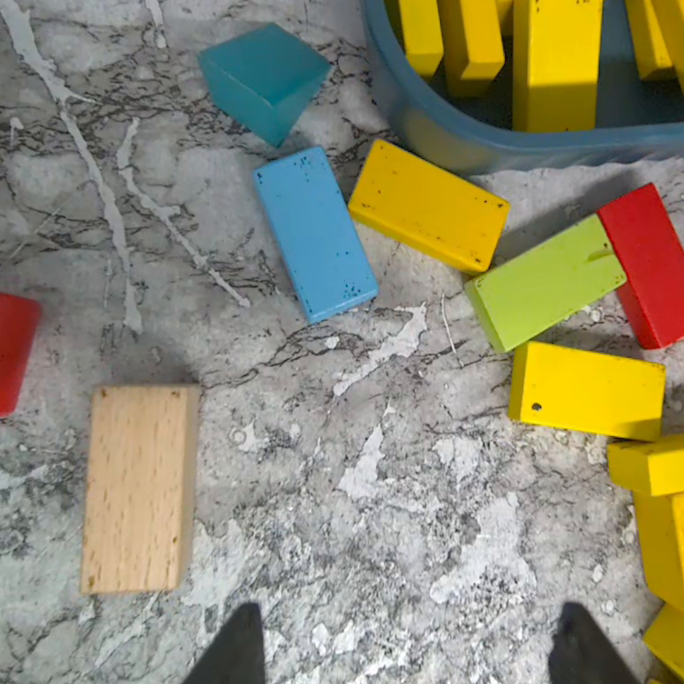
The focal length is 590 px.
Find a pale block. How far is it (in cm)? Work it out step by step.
Position in the image: (139, 489)
Opposite edges: (87, 486), (194, 492)
Size in pixels = sqrt((194 - 87)**2 + (492 - 486)**2) = 107 px
Actual size ~ 3.2 cm
Distance = focal length * actual size / size in pixels = 590 * 3.2 / 107 = 17.6 cm
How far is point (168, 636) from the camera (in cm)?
20.7
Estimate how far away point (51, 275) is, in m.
0.210
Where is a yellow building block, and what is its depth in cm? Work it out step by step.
Position in the image: (589, 390)
Opposite edges: (511, 379), (662, 402)
Size in pixels = sqrt((662 - 511)**2 + (402 - 379)**2) = 153 px
Actual size ~ 6.2 cm
Distance = focal length * actual size / size in pixels = 590 * 6.2 / 153 = 23.9 cm
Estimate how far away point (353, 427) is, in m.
0.225
